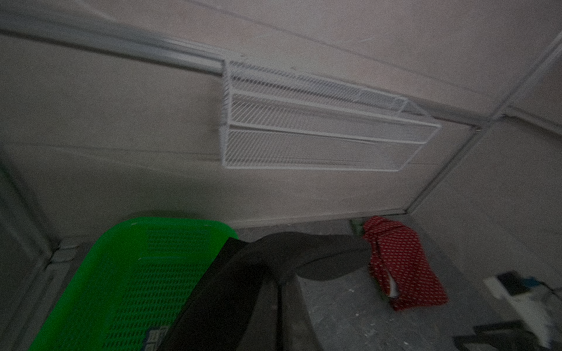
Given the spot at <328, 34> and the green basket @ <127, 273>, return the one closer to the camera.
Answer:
The spot at <328, 34>.
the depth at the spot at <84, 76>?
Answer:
Around 297mm.
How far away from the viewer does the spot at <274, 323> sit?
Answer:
Around 67mm.
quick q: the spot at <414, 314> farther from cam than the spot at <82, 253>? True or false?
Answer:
True.
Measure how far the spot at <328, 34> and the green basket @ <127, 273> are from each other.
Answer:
Around 610mm.
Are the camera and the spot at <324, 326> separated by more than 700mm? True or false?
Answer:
False.
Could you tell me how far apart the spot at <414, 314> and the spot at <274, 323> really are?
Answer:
Around 670mm.
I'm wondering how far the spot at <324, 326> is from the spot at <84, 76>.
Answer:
Around 637mm.
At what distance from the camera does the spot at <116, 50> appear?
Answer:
Around 280mm.
